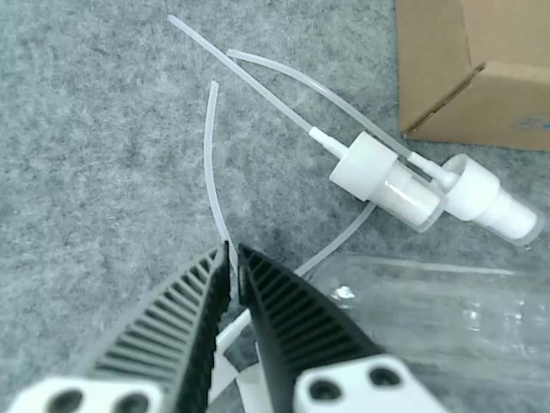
[request] Looking at this photo, what's the depth of the thin tube at 209,154 (inches)? Roughly is fine. Don't use digits.
[reply] seven inches
[request] What distance separates point 295,364 from the camera (inches)? Roughly is fine. Don't use digits.
[reply] three inches
[request] Say how far point 82,385 is from the thin tube at 209,154. Give it in inches. Roughly is fine. Don't use digits.
[reply] five inches
[request] Which is nearer to us in this shot, point 82,385 or point 143,91?
[reply] point 82,385
[request] What's the distance from my viewpoint to point 265,248 (inches)? Roughly is fine. Don't use digits.
[reply] seven inches
[request] what depth is point 201,306 at
Give it in inches. Roughly is fine. Don't use digits.
[reply] four inches
